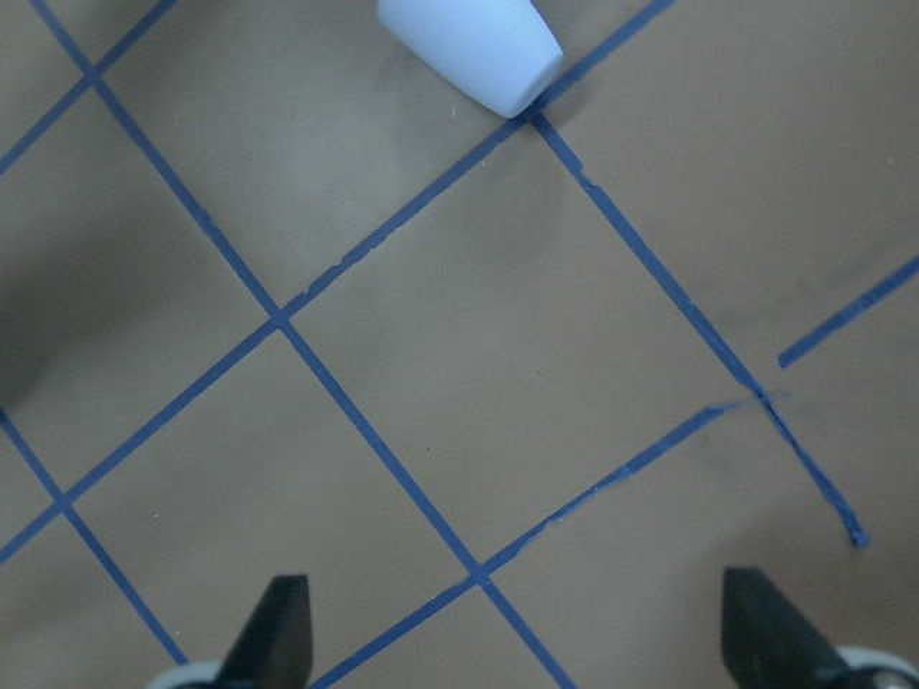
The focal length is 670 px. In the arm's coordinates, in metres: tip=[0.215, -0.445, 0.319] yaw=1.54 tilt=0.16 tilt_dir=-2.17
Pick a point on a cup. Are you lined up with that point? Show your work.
Cup: pixel (467, 43)
Where the gripper would land: (543, 417)
Offset right in the image ≈ -0.038 m
Offset up in the image ≈ 0.237 m
Image right, in the arm's axes = (cos(yaw), sin(yaw)) = (cos(1.54), sin(1.54)) = (0.031, 1.000)
Image up, in the arm's axes = (-sin(yaw), cos(yaw)) = (-1.000, 0.031)
Move = offset right × image right + offset up × image up = -0.038 × (0.031, 1.000) + 0.237 × (-1.000, 0.031) = (-0.238, -0.031) m
Goal = tip + move = (0.215, -0.445) + (-0.238, -0.031) = (-0.023, -0.476) m
Distance to move = √((-0.238)² + (-0.031)²) = 0.240 m
Lined up (within 0.02 m)? 0.240 ≥ 0.02, so no
